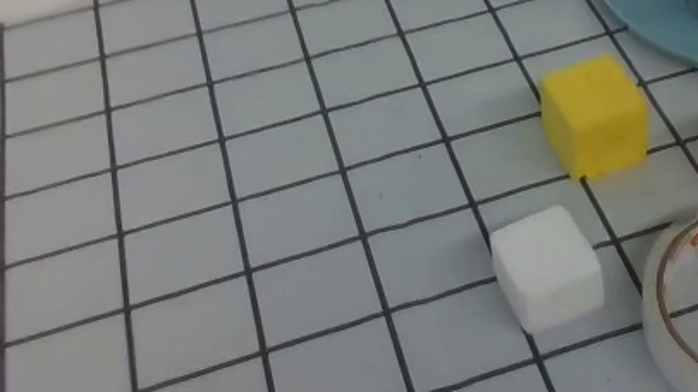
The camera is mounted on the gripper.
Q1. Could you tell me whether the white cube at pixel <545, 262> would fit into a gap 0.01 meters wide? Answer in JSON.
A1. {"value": false}

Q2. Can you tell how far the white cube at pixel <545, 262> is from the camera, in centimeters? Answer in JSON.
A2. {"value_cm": 38.6}

